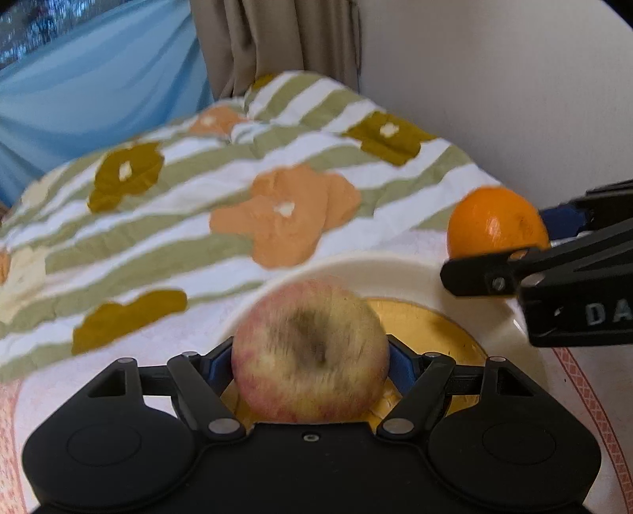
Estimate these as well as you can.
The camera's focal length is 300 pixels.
[INFO] 3D dist the blurred apple at [311, 352] to the cream bowl at [400, 273]: 3.8 inches
[INFO] pixel [258, 191] depth (from camera): 22.6 inches
[INFO] distance camera to the blurred apple at [311, 352]: 4.3 inches
